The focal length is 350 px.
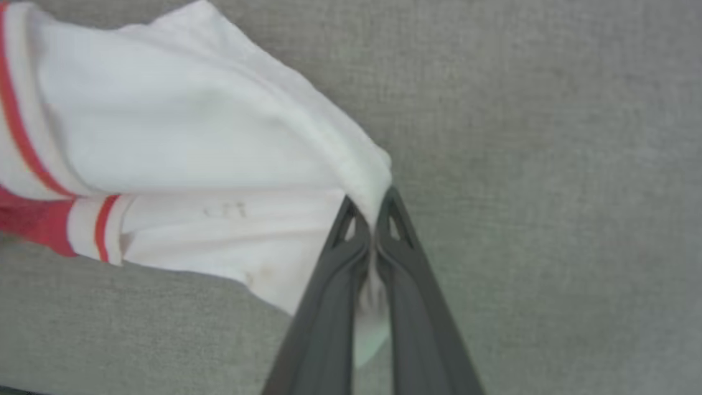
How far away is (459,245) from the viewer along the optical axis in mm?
134

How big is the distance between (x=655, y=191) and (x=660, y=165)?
1.1 cm

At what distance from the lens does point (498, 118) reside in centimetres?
13.2

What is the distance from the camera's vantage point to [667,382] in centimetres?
14.6

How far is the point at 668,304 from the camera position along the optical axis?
0.141 metres

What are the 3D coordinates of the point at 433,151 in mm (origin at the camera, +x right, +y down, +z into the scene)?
(32, -18, 132)

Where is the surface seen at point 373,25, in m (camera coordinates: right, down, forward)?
(0.009, -0.066, 0.130)

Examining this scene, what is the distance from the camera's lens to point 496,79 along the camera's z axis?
132mm

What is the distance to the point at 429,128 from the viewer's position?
132mm

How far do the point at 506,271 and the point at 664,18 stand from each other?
0.422 ft

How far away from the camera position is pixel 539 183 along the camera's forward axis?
13.3 cm

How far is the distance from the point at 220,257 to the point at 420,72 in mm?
101

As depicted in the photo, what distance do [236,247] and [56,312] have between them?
0.083 m

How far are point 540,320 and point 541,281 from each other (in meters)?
0.016

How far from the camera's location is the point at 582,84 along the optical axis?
0.133m

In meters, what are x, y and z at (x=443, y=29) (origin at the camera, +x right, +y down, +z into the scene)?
(0.036, -0.066, 0.131)

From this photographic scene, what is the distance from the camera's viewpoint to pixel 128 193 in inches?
4.85

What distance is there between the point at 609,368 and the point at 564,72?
4.96 inches
